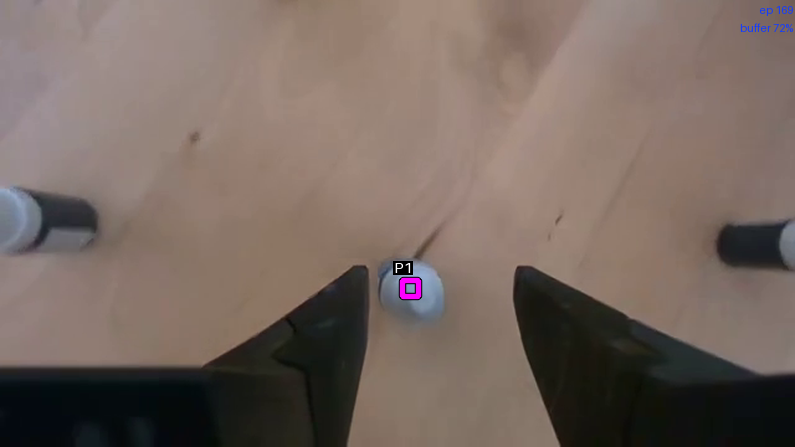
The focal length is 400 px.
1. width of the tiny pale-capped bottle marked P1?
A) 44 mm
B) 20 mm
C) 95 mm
B
